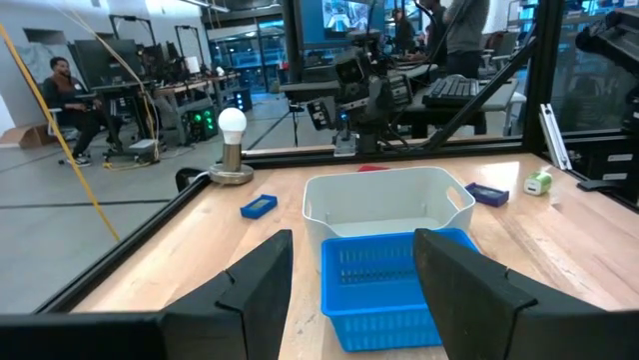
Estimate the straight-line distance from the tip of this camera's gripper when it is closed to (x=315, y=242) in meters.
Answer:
0.270

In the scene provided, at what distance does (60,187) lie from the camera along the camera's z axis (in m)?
3.466

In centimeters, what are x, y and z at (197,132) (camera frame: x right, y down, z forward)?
(-185.3, -75.8, 479.2)

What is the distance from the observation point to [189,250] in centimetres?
47.2

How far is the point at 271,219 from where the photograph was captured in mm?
538

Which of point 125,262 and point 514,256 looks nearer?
point 514,256

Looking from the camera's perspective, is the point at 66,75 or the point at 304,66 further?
the point at 66,75

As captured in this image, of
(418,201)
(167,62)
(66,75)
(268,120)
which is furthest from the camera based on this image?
(268,120)

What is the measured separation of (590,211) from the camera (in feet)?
1.502

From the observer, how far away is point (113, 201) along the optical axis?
9.686ft

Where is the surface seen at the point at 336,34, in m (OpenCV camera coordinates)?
(0.054, -0.537, 1.164)

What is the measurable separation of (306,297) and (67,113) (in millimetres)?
4415

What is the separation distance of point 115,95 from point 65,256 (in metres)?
2.337

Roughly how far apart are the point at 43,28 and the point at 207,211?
5.112m

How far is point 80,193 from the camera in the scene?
3.239 meters

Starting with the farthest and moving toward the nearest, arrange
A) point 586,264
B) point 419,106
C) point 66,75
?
point 66,75 > point 419,106 > point 586,264

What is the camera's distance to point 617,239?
0.393 metres

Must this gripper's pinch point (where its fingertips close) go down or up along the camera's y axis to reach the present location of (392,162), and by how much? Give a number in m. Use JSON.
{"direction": "up", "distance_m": 0.067}

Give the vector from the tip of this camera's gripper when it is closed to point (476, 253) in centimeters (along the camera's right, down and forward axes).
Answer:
(3.0, -0.1, -2.7)

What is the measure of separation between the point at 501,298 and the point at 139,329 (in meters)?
0.061

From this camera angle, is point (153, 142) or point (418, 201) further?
point (153, 142)

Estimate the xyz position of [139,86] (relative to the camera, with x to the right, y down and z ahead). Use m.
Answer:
(-2.183, -1.159, 3.836)

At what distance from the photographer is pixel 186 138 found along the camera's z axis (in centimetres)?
462.9

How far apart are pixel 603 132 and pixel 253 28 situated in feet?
16.474

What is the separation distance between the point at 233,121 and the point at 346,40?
2.335 feet

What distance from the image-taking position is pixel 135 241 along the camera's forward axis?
0.492m

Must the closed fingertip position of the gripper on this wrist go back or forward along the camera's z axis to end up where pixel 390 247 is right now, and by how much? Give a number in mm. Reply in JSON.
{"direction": "forward", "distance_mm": 238}
